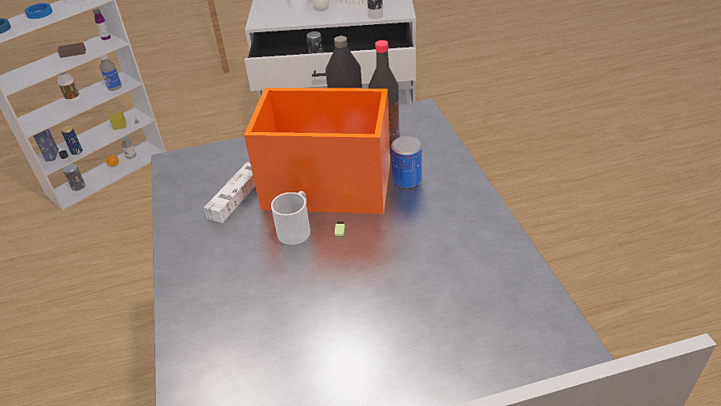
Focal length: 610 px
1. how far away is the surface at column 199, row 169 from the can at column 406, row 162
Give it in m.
They're about 0.56 m apart.
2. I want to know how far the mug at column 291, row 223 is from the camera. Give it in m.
Somewhere near 1.35 m.
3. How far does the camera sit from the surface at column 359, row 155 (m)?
That's 1.34 m.
